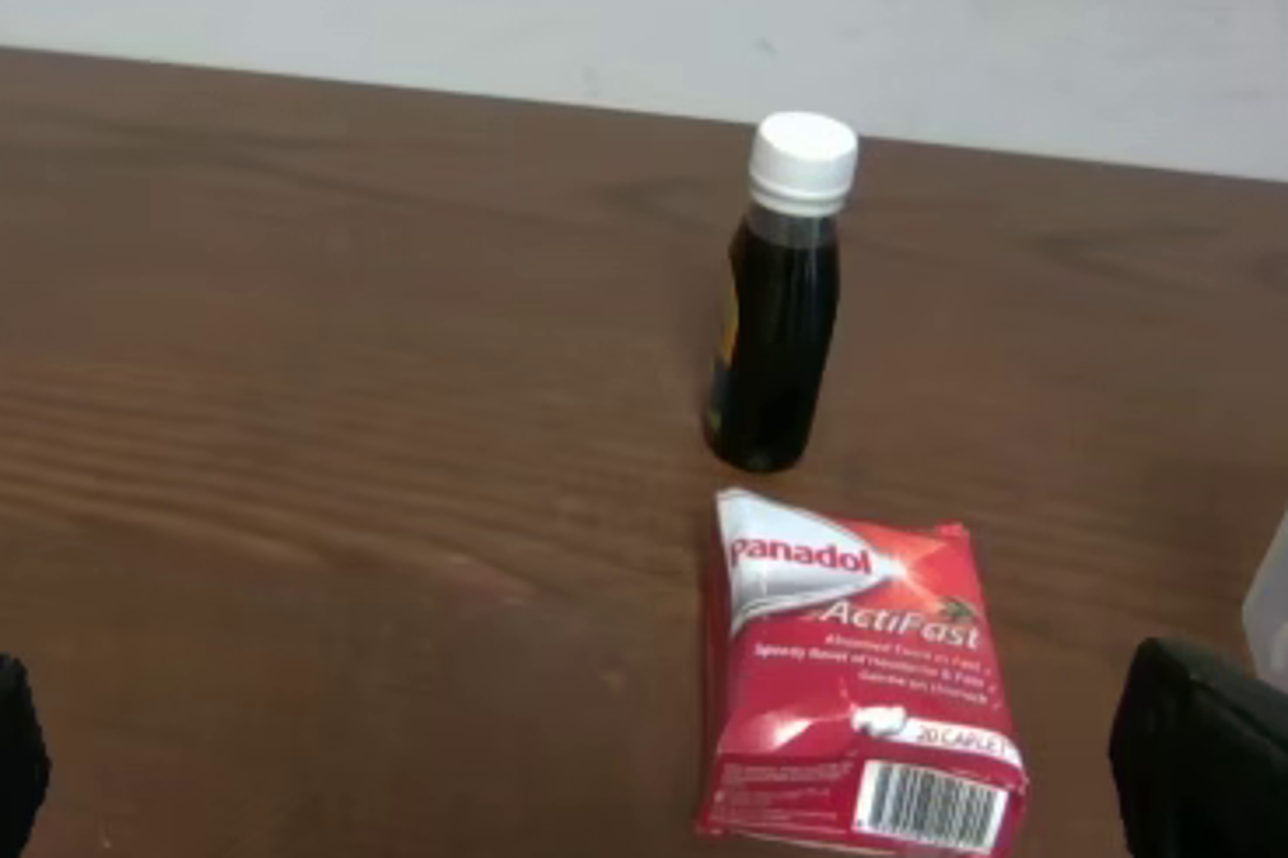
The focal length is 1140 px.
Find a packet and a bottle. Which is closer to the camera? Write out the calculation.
Packet: pixel (866, 761), depth ≈ 24.9 cm
Bottle: pixel (771, 355), depth ≈ 34.5 cm
Depths: 24.9 < 34.5
Answer: packet
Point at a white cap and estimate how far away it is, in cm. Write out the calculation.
Pixel: (803, 145)
Endpoints: (750, 164), (855, 164)
Span in the image = 855 - 750 = 105 px
Physical span ≈ 2.9 cm
Depth = focal length · physical span / span in the image = 1140 · 2.9 / 105 = 31.5 cm
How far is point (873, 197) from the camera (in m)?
0.540
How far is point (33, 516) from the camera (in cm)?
33.9
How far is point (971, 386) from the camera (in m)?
0.416
